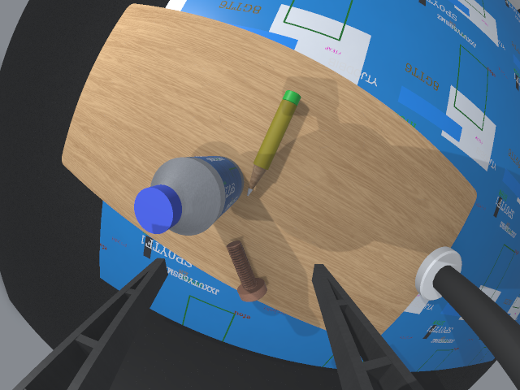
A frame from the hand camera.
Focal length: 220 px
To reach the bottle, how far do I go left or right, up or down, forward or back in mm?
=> left by 37 millimetres, then up by 26 millimetres, then forward by 50 millimetres
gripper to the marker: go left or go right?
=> right
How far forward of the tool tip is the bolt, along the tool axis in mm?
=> roughly 134 millimetres
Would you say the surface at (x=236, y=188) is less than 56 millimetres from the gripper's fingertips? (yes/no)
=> no
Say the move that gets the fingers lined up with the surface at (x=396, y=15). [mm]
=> right by 211 millimetres, then up by 262 millimetres
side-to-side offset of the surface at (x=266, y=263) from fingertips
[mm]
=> right by 20 millimetres
